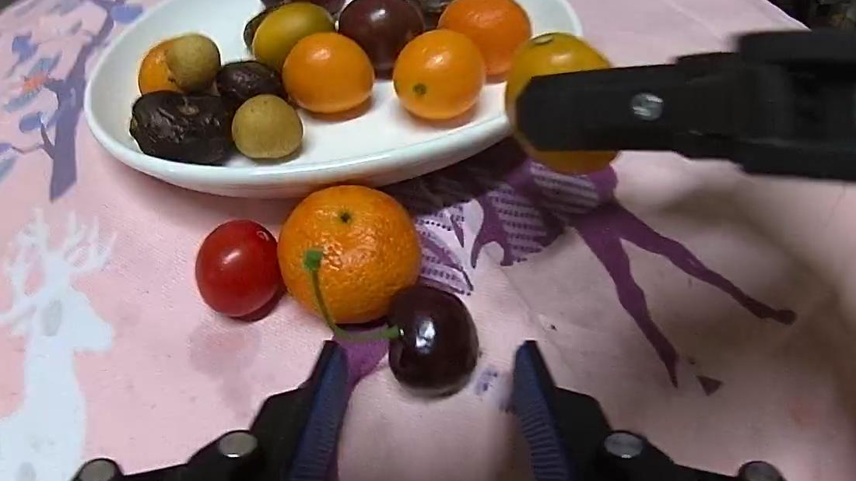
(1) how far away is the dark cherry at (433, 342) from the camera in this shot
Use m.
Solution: 0.13 meters
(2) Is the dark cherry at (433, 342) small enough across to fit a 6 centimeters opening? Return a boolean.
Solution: true
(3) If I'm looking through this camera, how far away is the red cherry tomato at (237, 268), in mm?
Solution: 137 millimeters
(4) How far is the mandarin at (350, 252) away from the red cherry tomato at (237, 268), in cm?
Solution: 4 centimeters
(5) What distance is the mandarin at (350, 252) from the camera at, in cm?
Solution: 13 centimeters
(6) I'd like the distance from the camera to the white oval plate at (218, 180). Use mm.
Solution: 140 millimeters
